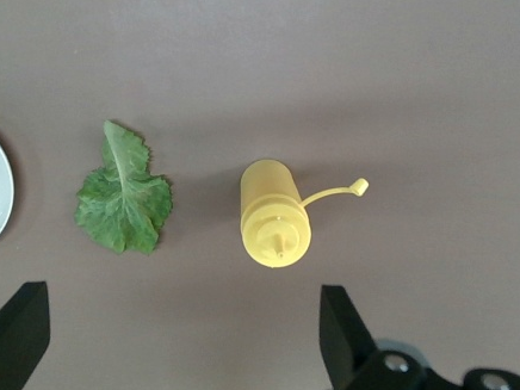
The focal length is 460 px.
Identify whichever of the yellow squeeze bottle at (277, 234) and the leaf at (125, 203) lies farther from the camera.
The more distant is the leaf.

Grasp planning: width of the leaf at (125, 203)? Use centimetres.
11.3 centimetres, roughly.

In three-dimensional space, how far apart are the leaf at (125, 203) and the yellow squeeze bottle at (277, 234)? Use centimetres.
Roughly 23.5 centimetres in a straight line.

